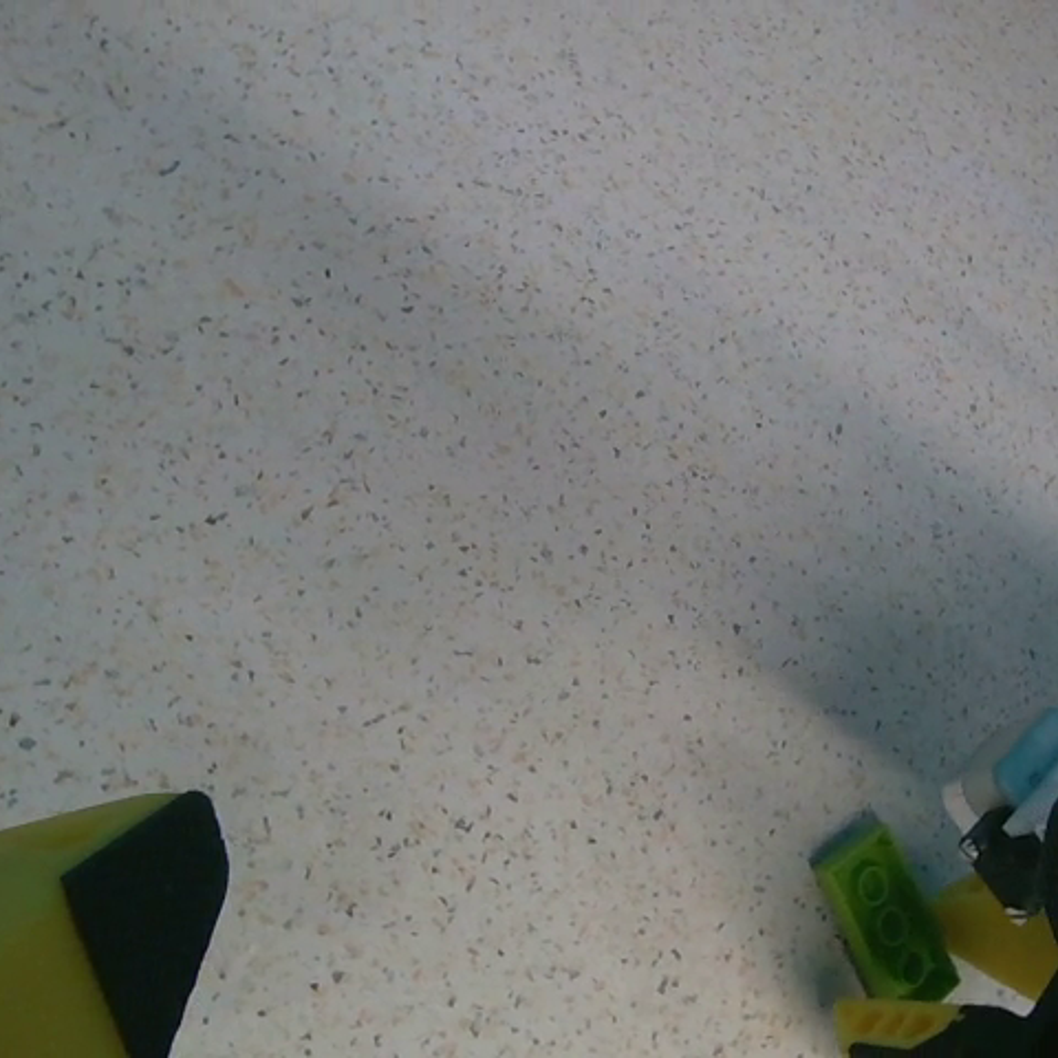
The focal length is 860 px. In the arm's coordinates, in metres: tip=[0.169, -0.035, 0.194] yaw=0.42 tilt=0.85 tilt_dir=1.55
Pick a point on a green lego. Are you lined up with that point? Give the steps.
Green lego: at (889, 924)
Where the gripper would land, going straight down: (362, 794)
Offset right in the image ~ 0.189 m
Offset up in the image ~ -0.047 m
Image right, in the arm's axes = (cos(yaw), sin(yaw)) = (cos(0.42), sin(0.42)) = (0.913, 0.408)
Image up, in the arm's axes = (-sin(yaw), cos(yaw)) = (-0.408, 0.913)
Move = offset right * image right + offset up * image up = 0.189 * (0.913, 0.408) + (-0.047) * (-0.408, 0.913) = (0.192, 0.034) m
Target = tip + move = (0.169, -0.035) + (0.192, 0.034) = (0.361, -0.001) m
Distance to move = sqrt(0.192**2 + 0.034**2) = 0.195 m
Lined up (within 0.02 m)? 0.195 >= 0.02, so no
